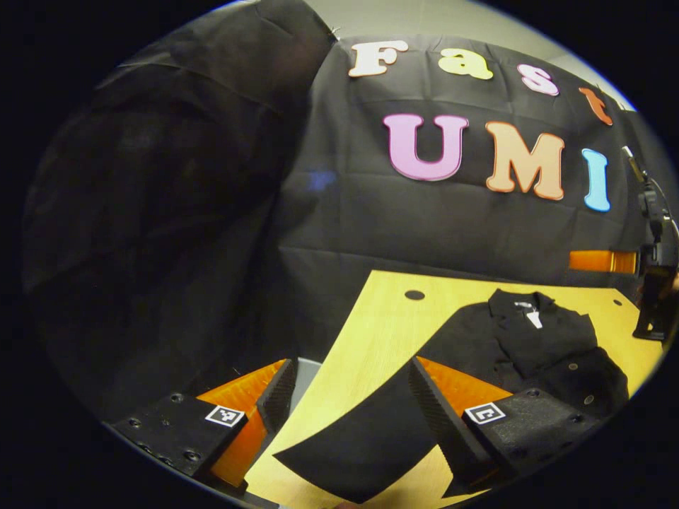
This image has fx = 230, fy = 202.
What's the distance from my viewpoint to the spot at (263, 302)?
74.3 centimetres
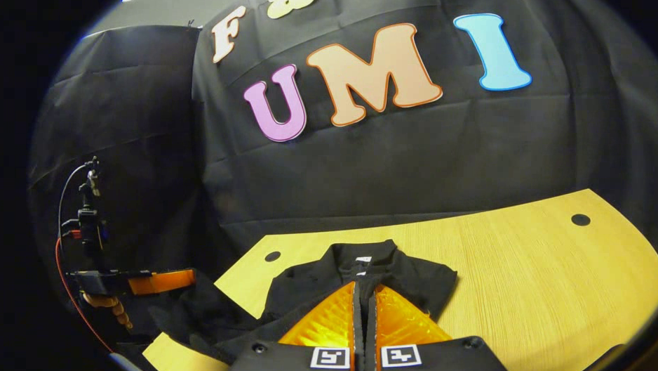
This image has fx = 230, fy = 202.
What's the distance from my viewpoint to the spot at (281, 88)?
81.1 centimetres
